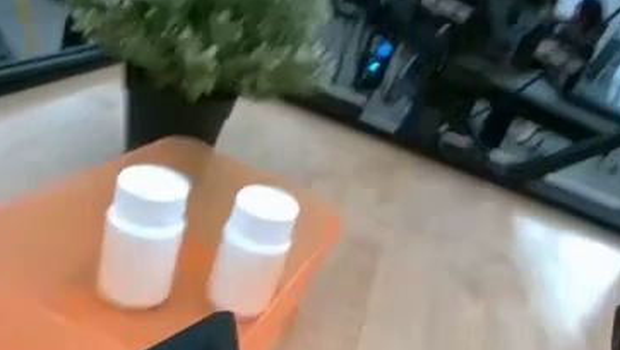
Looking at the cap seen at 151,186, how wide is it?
4 centimetres
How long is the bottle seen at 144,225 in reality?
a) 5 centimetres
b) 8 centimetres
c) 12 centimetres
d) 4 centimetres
b
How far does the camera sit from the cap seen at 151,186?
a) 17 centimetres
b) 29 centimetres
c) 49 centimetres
b
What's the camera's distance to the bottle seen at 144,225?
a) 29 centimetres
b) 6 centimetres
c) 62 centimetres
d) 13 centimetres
a
